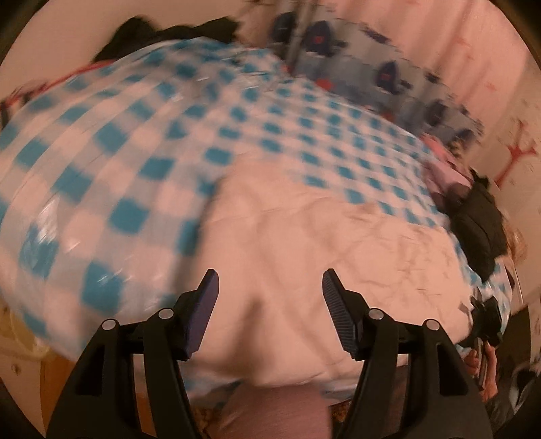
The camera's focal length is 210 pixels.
Judging from the image, how far is the surface at [391, 108] from the surface at [198, 382]? A rough figure will do.
roughly 146 cm
Is the surface at [198, 382] in excess of 40 cm from the lens?
nope
Which is closer to where the photo was taken from, the surface at [102, 159] or the surface at [239, 56]?
the surface at [102, 159]
